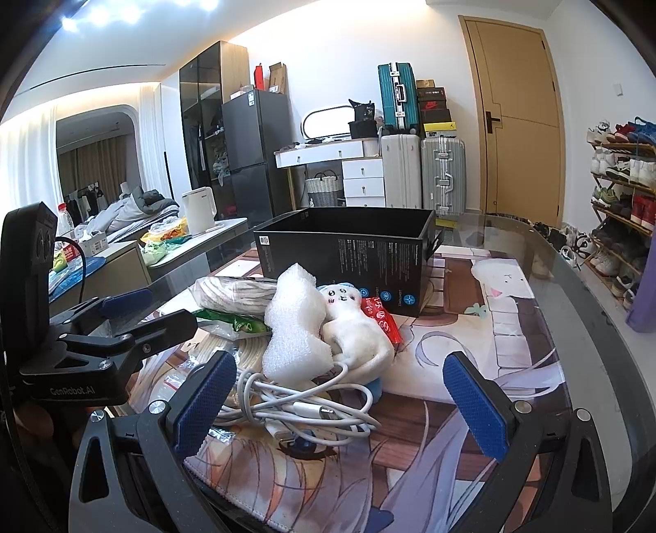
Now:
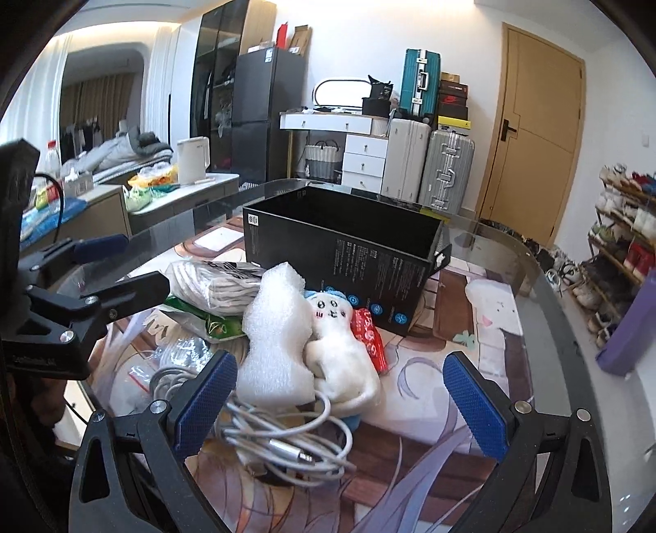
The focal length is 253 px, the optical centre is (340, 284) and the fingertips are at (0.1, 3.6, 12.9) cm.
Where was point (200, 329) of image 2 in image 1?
[228, 332]
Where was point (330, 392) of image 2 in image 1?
[347, 359]
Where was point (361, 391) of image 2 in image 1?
[375, 353]
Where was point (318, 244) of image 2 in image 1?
[327, 256]
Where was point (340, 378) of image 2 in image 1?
[355, 346]
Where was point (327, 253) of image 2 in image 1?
[334, 257]
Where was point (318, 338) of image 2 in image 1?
[332, 319]
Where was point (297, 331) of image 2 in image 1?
[312, 312]
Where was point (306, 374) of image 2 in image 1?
[323, 344]
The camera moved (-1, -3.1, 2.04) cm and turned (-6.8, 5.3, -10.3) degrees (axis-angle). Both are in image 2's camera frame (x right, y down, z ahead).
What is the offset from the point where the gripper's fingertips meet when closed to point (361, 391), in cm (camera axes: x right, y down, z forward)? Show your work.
In image 1: (375, 353)
Lens distortion: small
Corrected for the turn = (375, 353) rotated by (6.8, -5.3, 10.3) degrees = (341, 324)
Parallax in y = 324 − 391 = -67 px
Pixels from centre = 324 − 284 = 40 px
Depth = (focal length × move down − pixels from centre × move ahead) / parallax = (253 × (-3.1) − 40 × 2.04) / (-67) = (-784.3 − 81.6) / (-67) = -865.9 / (-67) = 12.9 cm
Right of the camera ≈ 1.2 cm
Down from the camera ≈ 5.9 cm
From the fingertips = (right, down, depth) − fingertips = (1.2, 5.9, 12.9) − (0.1, 3.6, 12.9) = (1.1, 2.3, 0.0) cm
Between the fingers? no
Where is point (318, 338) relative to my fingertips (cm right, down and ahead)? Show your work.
In image 1: (332, 319)
Lens distortion: small
Corrected for the turn = (332, 319) rotated by (6.8, -5.3, 10.3) degrees = (305, 285)
Parallax in y = 285 − 338 = -53 px
Pixels from centre = 285 − 284 = 1 px
Depth = (focal length × move down − pixels from centre × move ahead) / parallax = (253 × (-3.1) − 1 × 2.04) / (-53) = (-784.3 − 2.04) / (-53) = -786.34 / (-53) = 14.8 cm
Right of the camera = (x − centre x) × depth / focal length = (318 − 340) × 14.8 / 253 = -1.3 cm
Down from the camera = (y − centre y) × depth / focal length = (338 − 284) × 14.8 / 253 = 3.2 cm
From the fingertips = (right, down, depth) − fingertips = (-1.3, 3.2, 14.8) − (0.1, 3.6, 12.9) = (-1.4, -0.4, 1.9) cm
Between the fingers? no
